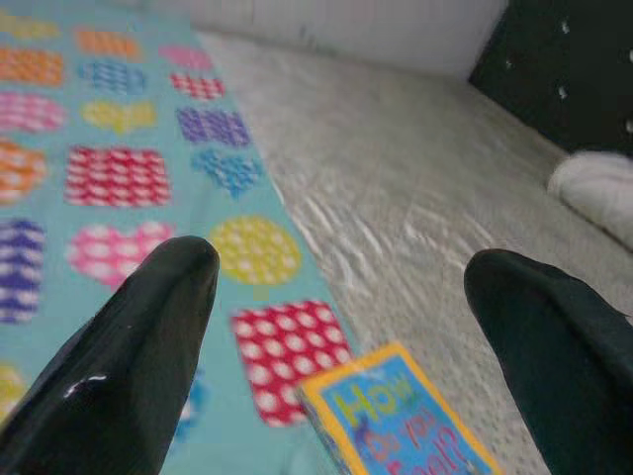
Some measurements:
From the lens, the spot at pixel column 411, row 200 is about 32.5 in away.
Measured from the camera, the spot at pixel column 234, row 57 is 43.8 in away.
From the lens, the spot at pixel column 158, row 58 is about 36.4 in away.
